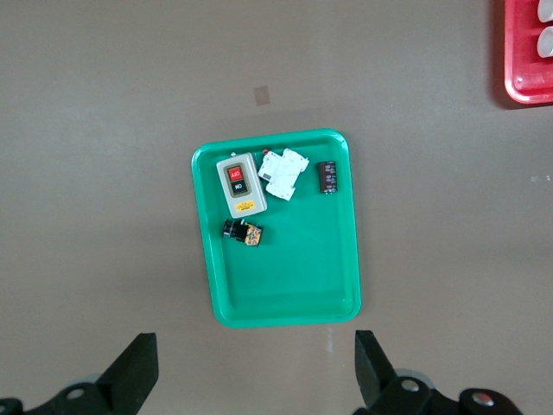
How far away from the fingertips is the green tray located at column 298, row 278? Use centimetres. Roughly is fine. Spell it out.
Forty-five centimetres.
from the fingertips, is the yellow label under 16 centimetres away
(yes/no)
No.
